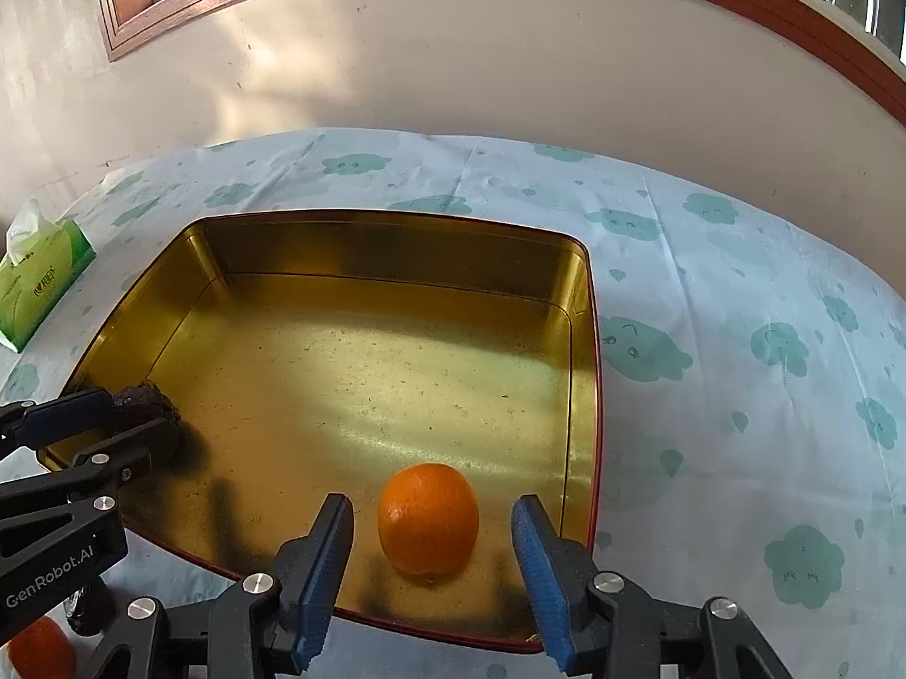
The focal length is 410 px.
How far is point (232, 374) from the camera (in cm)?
20.3
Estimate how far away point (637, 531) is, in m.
0.15
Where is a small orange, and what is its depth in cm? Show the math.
Position in the image: (428, 507)
Edges: (377, 519), (478, 519)
Apparent size = 478 - 377 = 101 px
Real size ≈ 3.5 cm
Distance from the camera = focal length * real size / apparent size = 410 * 3.5 / 101 = 14.2 cm
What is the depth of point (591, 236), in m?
0.26
